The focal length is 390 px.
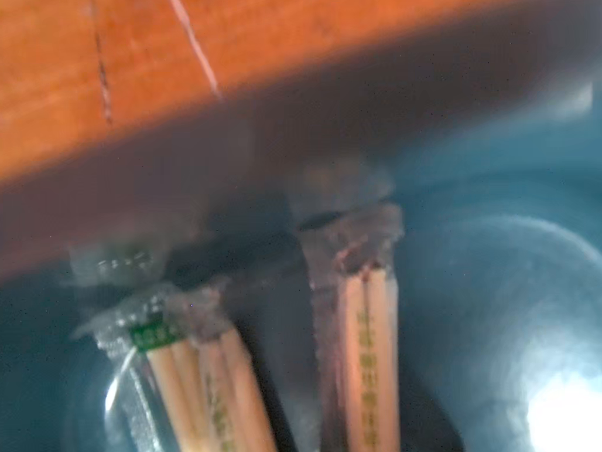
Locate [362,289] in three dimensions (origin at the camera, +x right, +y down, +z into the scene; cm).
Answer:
(1.4, 1.3, 8.3)

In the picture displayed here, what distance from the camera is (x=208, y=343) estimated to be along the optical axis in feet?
0.309

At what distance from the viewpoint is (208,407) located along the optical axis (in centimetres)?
9.4

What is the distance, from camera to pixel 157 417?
0.322ft

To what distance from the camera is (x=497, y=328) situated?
7.8 cm

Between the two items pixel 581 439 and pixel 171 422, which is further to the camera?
pixel 171 422

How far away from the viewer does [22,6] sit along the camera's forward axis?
0.337ft

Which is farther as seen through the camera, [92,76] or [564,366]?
[92,76]

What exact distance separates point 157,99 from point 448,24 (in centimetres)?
6.4

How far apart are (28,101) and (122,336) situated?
54 mm

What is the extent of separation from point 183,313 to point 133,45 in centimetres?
5.5

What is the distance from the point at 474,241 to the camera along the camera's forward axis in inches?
3.02

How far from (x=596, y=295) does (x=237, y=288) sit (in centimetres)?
7.8

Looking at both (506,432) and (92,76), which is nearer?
(506,432)

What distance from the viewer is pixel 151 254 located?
10.0cm

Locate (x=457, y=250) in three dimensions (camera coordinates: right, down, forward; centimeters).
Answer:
(3.3, 0.5, 7.8)

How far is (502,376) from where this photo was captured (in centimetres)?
7.8

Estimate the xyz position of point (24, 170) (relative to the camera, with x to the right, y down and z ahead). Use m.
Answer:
(-0.062, -0.011, 0.108)

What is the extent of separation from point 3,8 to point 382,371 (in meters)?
0.111

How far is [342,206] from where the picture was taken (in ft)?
0.281
